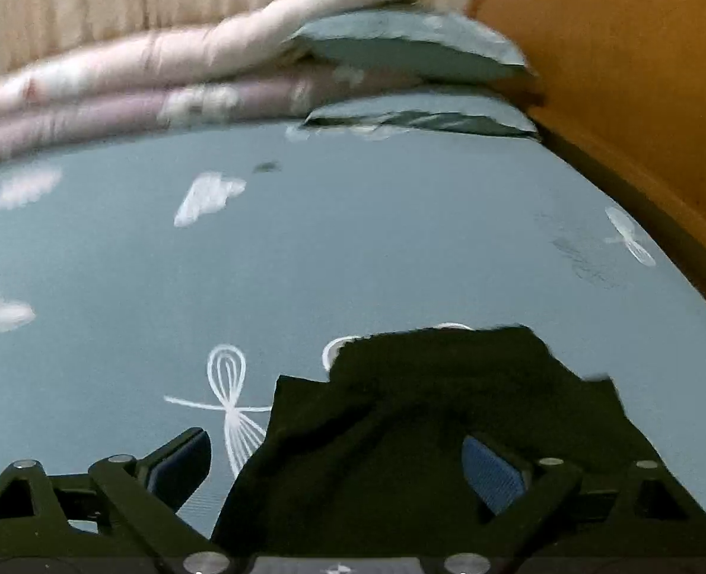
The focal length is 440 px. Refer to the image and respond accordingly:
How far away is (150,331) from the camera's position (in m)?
0.293

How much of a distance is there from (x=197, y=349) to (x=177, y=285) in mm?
83

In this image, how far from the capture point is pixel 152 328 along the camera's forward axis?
29.7 centimetres

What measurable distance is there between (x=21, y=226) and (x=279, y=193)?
0.346m

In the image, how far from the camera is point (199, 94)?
0.773 meters

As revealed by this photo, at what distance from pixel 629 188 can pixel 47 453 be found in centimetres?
66.6

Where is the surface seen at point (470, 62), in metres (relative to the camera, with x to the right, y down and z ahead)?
(0.214, -0.417, 0.722)

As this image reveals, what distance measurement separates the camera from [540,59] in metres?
0.799

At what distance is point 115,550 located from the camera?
0.170ft

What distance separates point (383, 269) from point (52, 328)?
0.901 feet

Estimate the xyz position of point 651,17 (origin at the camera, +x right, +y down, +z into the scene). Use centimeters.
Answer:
(42.0, -39.6, 43.5)

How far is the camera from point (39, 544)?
47mm

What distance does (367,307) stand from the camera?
0.321 meters

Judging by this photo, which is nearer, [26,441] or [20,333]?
[26,441]

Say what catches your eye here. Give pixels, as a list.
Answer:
- garment (437, 431)

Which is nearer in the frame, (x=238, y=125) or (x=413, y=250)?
(x=413, y=250)

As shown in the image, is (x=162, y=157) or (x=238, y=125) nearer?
(x=162, y=157)

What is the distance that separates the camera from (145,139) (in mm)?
725
